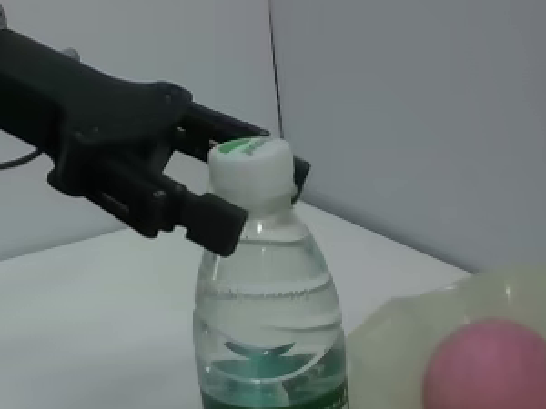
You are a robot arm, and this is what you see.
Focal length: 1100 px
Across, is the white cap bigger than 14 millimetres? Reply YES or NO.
YES
